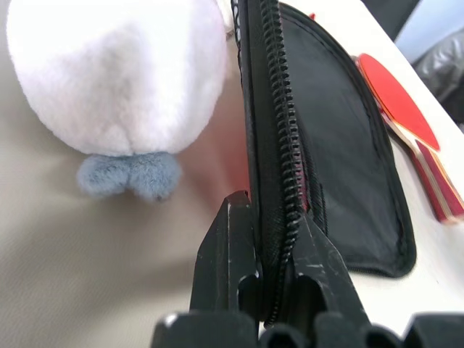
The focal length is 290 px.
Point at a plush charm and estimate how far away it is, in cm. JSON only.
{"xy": [121, 76], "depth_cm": 9.1}
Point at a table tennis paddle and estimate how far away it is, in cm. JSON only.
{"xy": [402, 115], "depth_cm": 33.9}
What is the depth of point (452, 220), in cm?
28.2
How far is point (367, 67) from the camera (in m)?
0.34
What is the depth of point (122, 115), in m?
0.10
